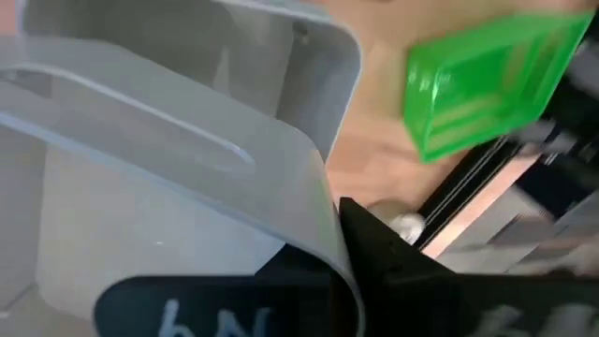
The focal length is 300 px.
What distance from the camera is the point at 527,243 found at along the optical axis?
3.29 m

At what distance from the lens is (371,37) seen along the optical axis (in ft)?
0.86

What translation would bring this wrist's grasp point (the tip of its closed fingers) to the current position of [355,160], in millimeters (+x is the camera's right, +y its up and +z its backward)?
(57, 27, -255)

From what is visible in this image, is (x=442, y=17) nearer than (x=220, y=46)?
No

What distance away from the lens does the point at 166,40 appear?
8.00 inches

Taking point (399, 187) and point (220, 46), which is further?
point (399, 187)

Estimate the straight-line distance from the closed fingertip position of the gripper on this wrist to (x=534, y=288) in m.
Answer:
0.08

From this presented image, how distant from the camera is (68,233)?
191 millimetres

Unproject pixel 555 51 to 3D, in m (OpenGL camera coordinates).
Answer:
(0.259, 0.117, -0.303)

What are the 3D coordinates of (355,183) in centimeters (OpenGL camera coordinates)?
(7.3, -2.1, -39.4)

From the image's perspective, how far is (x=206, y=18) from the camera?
20.3 cm

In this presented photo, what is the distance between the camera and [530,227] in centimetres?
299.6

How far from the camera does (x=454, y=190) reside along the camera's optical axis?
1.516 feet

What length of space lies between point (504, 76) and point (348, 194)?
0.23m

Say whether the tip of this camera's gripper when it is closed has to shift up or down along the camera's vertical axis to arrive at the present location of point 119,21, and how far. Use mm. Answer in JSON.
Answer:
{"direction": "up", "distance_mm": 109}

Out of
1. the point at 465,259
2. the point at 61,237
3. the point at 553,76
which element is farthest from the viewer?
the point at 465,259

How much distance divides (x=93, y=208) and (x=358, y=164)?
274mm

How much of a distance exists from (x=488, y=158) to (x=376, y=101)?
0.754 ft

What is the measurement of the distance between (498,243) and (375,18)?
3507 millimetres

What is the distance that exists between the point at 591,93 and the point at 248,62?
1.239 feet

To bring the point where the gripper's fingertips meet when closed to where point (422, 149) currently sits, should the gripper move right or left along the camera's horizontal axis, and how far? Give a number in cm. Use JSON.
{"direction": "right", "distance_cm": 11.6}

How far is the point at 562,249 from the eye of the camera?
10.758 feet

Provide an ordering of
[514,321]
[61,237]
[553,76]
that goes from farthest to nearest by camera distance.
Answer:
[553,76], [61,237], [514,321]

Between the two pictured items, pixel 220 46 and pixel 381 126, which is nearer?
pixel 220 46

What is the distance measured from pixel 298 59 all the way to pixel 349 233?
0.18 metres

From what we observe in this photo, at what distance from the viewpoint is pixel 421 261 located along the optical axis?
2.57 inches

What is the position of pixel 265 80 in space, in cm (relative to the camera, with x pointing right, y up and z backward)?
(-2.7, 7.1, -24.5)
